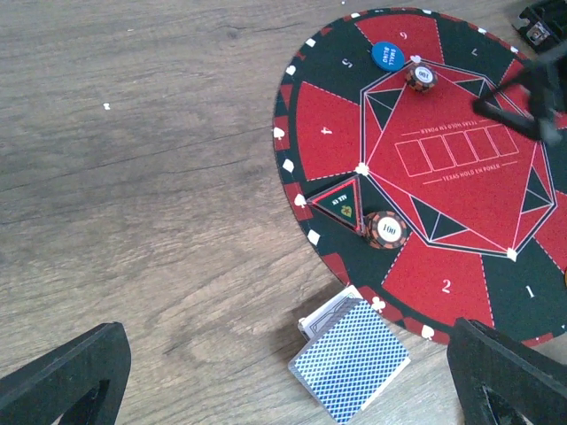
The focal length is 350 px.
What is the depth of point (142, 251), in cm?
32.1
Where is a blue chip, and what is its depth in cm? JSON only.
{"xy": [386, 53], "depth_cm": 47.0}
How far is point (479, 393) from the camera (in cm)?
8.1
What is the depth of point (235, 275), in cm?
33.3
